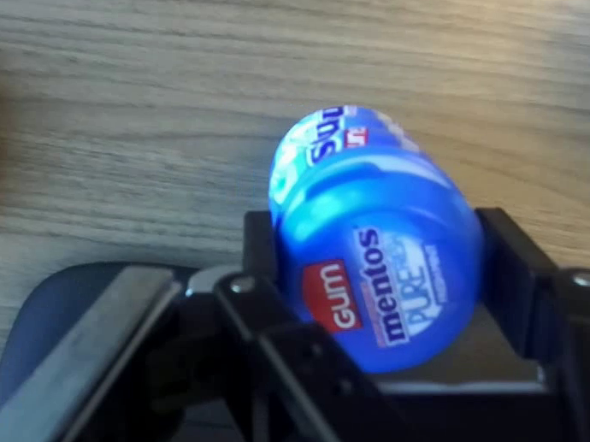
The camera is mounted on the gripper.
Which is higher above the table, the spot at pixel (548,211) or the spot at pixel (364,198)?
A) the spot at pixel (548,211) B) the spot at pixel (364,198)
B
